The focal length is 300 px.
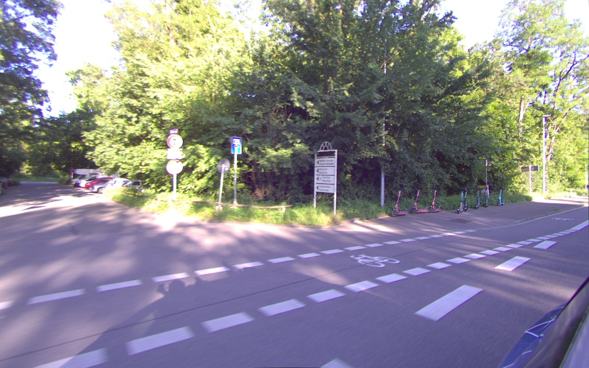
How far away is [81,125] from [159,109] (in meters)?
41.8

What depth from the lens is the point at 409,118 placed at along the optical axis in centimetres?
1406

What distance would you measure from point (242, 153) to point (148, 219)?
5037 mm

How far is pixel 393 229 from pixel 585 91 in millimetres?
47961

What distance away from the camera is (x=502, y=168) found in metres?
24.8

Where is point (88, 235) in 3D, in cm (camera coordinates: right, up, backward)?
(-532, -140, -800)

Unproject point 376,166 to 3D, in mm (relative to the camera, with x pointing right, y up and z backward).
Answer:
(4350, 696, -15424)

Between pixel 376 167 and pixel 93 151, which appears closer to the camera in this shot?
pixel 376 167

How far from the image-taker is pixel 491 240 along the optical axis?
7.94m

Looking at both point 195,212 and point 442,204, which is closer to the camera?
point 195,212

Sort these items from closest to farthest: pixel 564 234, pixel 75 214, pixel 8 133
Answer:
pixel 564 234, pixel 75 214, pixel 8 133

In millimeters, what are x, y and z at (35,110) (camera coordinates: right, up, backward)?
(-32324, 8578, -38650)

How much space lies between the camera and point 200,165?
13.6m

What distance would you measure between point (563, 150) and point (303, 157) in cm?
5066

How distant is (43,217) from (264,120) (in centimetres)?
949

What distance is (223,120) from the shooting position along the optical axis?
13.2m

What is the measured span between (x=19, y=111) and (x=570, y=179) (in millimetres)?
73262

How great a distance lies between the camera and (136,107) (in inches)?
737

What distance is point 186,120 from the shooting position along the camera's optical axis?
1774 cm

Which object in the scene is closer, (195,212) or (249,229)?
(249,229)

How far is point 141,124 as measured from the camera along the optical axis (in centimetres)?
1651

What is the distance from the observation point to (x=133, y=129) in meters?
17.2

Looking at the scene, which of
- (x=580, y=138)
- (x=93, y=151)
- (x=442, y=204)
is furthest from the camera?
(x=580, y=138)
